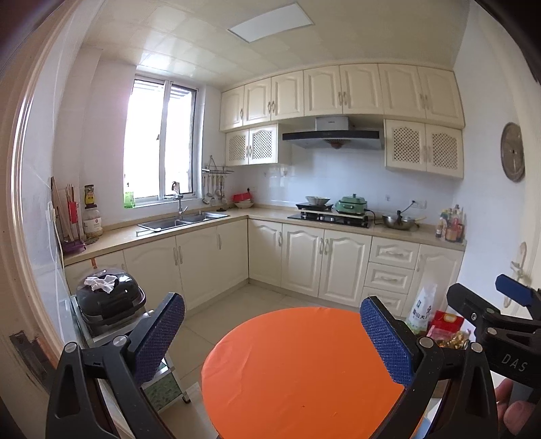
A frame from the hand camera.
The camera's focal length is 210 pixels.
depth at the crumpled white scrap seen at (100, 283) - 66 cm
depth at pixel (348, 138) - 170 cm
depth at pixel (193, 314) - 178 cm
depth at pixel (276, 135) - 237 cm
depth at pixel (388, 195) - 210 cm
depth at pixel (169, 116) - 213 cm
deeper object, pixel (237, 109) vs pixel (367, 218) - pixel (237, 109)
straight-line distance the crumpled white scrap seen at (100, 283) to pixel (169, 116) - 230 cm
